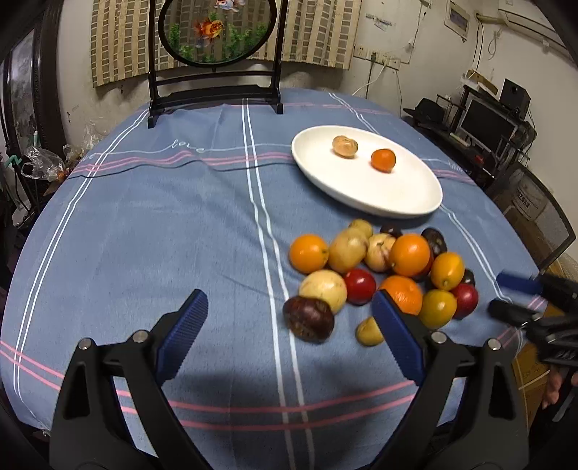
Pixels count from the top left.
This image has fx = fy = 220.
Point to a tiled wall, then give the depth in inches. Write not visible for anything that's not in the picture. not visible
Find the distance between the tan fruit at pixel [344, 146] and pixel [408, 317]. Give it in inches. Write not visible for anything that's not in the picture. 12.7 in
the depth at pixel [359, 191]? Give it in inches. 11.9 in
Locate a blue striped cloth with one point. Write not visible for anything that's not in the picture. [144, 224]
